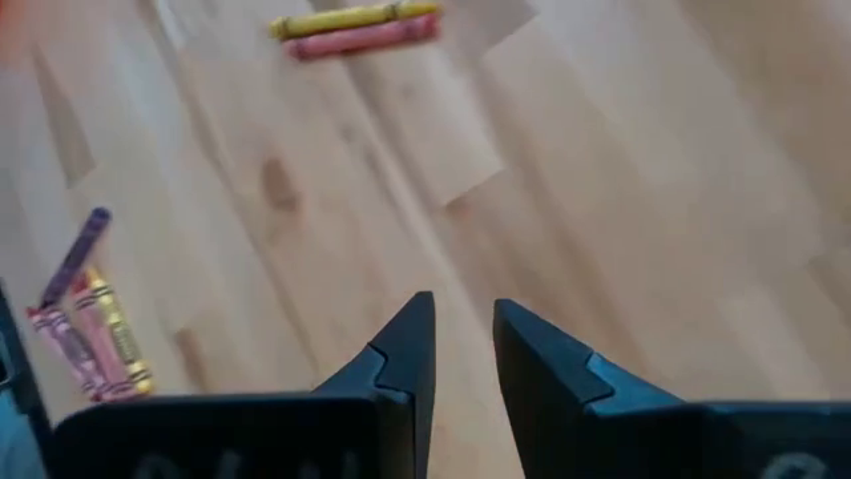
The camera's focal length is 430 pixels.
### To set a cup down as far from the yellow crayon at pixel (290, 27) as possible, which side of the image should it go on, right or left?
right

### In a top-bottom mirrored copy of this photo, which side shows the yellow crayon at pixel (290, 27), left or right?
left

